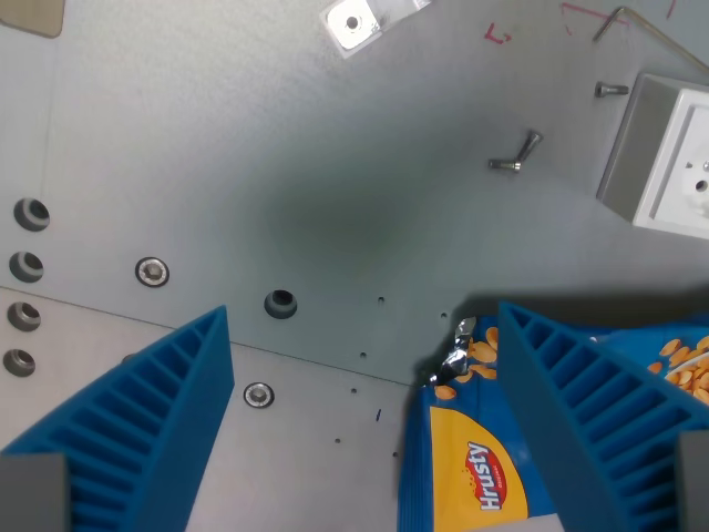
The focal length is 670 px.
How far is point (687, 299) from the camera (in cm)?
37.2
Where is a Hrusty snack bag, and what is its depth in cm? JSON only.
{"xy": [476, 466], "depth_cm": 38.2}
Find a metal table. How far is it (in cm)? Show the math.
Pixel: (332, 166)
Opposite edges: (354, 55), (354, 370)
Span in the image = 370 - 55 = 315 px
Physical span ≈ 17.3 cm
Depth = focal length * physical span / span in the image = 670 * 17.3 / 315 = 36.8 cm
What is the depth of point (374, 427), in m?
0.41
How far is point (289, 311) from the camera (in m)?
0.37
